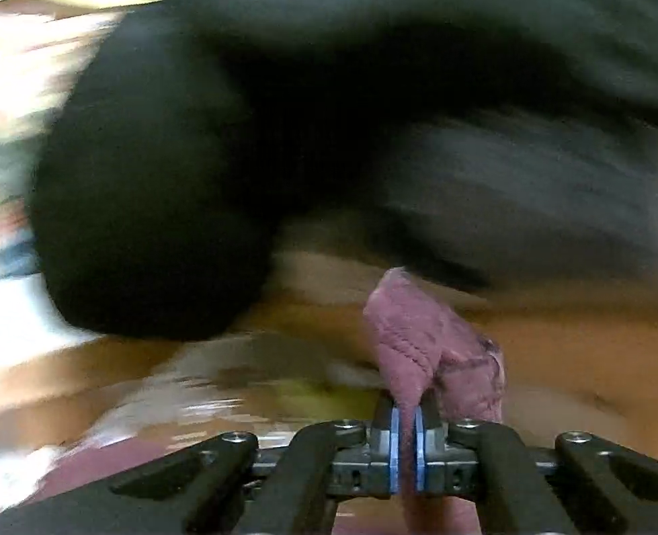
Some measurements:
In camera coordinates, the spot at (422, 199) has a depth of 29.3 centimeters.
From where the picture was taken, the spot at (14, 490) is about 40.4 centimeters away.
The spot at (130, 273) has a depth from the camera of 32.8 centimeters.
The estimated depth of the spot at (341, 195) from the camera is 36.8 centimeters.
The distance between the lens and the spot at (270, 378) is 40.9 centimeters.
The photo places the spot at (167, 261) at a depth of 33.0 centimeters.
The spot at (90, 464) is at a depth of 34.9 centimeters.
